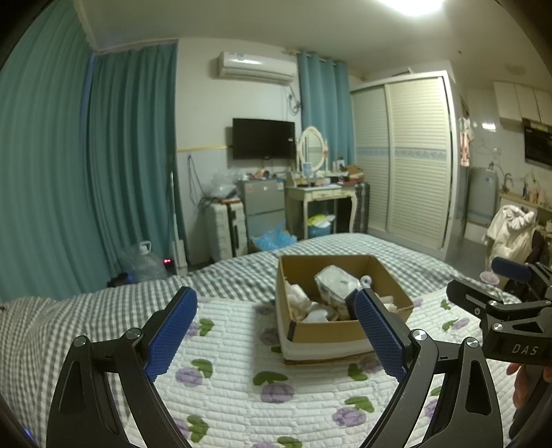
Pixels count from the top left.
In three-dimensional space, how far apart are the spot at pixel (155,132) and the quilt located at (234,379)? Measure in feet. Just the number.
6.8
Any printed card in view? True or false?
false
